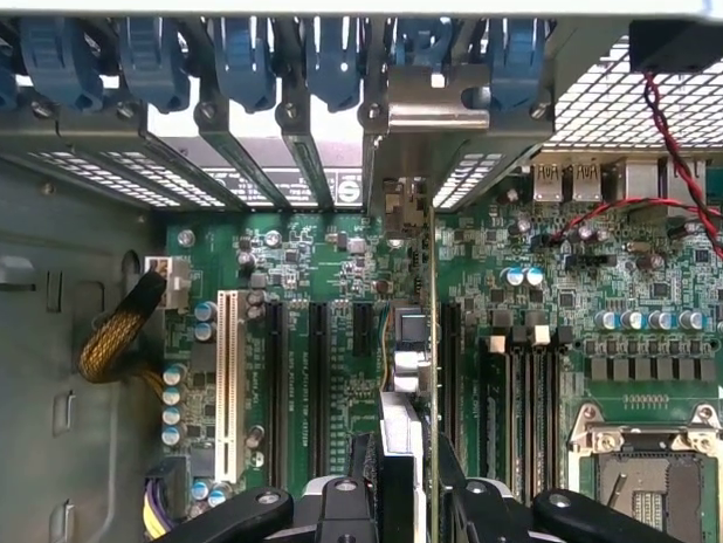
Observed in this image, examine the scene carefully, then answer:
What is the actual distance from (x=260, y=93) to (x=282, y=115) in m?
0.010

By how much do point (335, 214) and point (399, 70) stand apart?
0.397 ft

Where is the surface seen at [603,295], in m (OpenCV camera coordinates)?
(0.117, 0.012, 0.221)

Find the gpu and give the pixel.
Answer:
(400, 416)

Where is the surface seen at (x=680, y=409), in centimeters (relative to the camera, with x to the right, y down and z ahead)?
(15.3, 6.6, 21.8)

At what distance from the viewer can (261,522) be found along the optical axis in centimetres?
9.1

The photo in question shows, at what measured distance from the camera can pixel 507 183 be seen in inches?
8.52

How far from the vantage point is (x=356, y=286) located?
0.726 ft

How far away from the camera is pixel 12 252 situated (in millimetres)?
136

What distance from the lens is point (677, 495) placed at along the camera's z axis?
8.42 inches

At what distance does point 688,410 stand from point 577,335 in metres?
0.064

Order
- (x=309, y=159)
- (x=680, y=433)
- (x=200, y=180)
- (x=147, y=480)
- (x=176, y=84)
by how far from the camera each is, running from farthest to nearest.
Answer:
1. (x=680, y=433)
2. (x=147, y=480)
3. (x=200, y=180)
4. (x=309, y=159)
5. (x=176, y=84)

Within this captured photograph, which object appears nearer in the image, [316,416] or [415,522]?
[415,522]

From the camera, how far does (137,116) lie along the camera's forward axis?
11.4 cm

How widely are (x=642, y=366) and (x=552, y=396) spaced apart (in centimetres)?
4.4

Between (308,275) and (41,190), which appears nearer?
(41,190)

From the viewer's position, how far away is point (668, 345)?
0.719ft

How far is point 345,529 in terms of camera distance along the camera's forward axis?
8.8 centimetres
